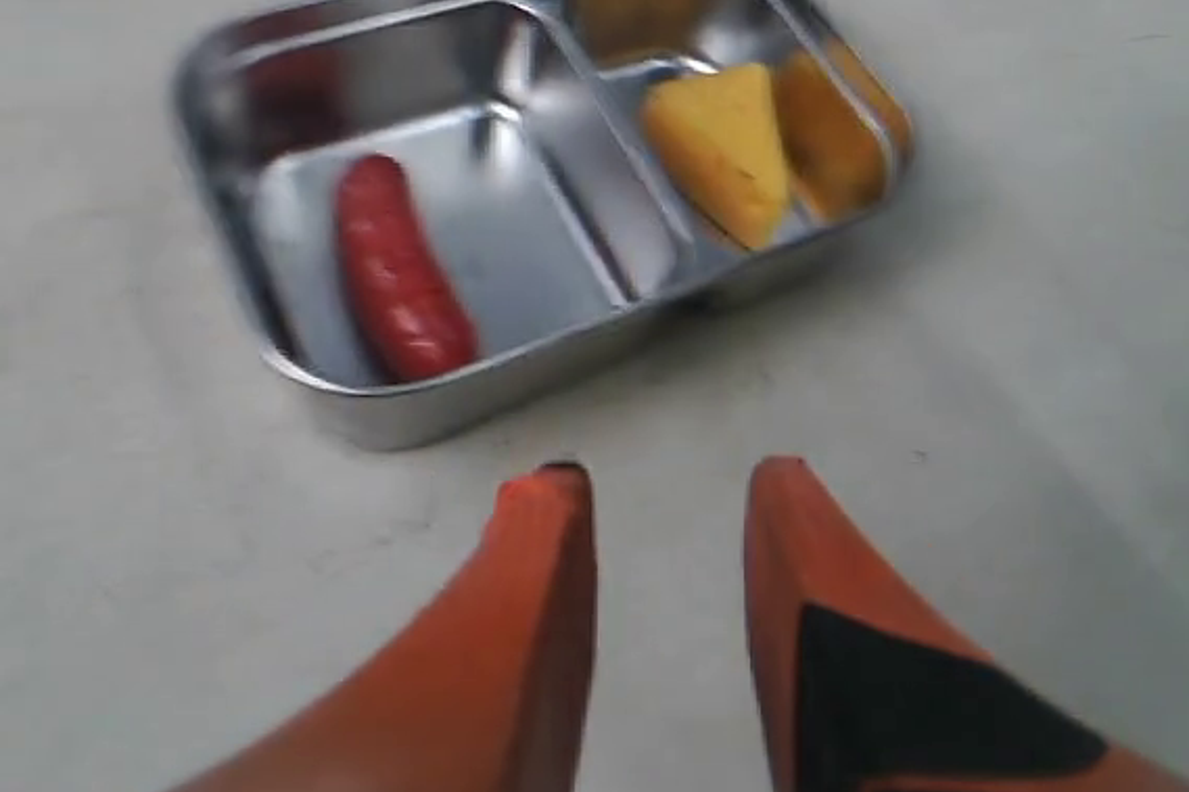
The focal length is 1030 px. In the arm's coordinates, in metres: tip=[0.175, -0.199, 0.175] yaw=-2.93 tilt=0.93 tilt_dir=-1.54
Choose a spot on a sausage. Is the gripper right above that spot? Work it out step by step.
Sausage: at (406, 308)
Going straight down, the gripper lands at: (495, 747)
Offset right in the picture ≈ -0.039 m
Offset up in the picture ≈ 0.117 m
Picture right, in the arm's axes = (cos(yaw), sin(yaw)) = (cos(-2.93), sin(-2.93)) = (-0.978, -0.210)
Picture up, in the arm's axes = (-sin(yaw), cos(yaw)) = (0.210, -0.978)
Move = offset right * picture right + offset up * picture up = -0.039 * (-0.978, -0.210) + 0.117 * (0.210, -0.978) = (0.063, -0.106) m
Goal = tip + move = (0.175, -0.199) + (0.063, -0.106) = (0.238, -0.305) m
Distance to move = sqrt(0.063^2 + (-0.106)^2) = 0.123 m
Lined up (within 0.02 m)? 0.123 >= 0.02, so no
